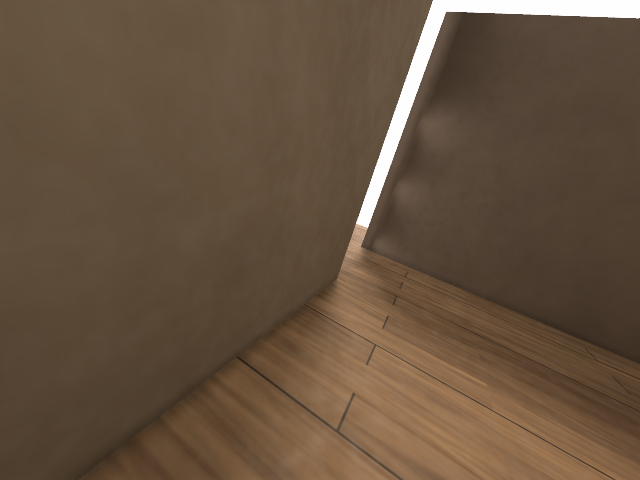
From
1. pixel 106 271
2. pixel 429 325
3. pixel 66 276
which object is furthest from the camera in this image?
pixel 429 325

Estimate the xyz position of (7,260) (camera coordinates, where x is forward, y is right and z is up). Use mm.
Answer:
(211, -271, -18)

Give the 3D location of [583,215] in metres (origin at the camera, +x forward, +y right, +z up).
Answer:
(1.362, 1.479, 0.137)

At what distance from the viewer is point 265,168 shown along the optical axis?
45.5cm

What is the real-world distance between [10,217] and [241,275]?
34.2 cm

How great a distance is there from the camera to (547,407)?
0.800 m

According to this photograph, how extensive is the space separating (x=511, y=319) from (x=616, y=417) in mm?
601

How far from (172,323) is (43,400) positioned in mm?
151

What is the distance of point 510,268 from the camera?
154.7 centimetres

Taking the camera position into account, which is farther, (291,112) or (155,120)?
(291,112)

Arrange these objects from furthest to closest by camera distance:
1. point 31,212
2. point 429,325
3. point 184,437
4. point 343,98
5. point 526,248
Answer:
point 526,248 > point 429,325 > point 343,98 > point 184,437 > point 31,212

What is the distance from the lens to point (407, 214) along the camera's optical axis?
176.9 centimetres

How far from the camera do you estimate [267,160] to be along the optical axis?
17.78 inches

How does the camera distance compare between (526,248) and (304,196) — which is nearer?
(304,196)

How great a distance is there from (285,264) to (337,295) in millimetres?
492

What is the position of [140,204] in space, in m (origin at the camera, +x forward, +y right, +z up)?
(0.288, -0.213, 0.042)

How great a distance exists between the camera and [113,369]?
13.38 inches

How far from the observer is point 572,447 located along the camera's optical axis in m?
0.676

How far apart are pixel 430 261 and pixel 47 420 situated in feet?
6.038

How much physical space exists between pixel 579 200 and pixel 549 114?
1.676 ft

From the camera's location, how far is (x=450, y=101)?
155.5 cm

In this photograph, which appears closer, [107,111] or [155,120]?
[107,111]

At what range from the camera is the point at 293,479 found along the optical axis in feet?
1.416
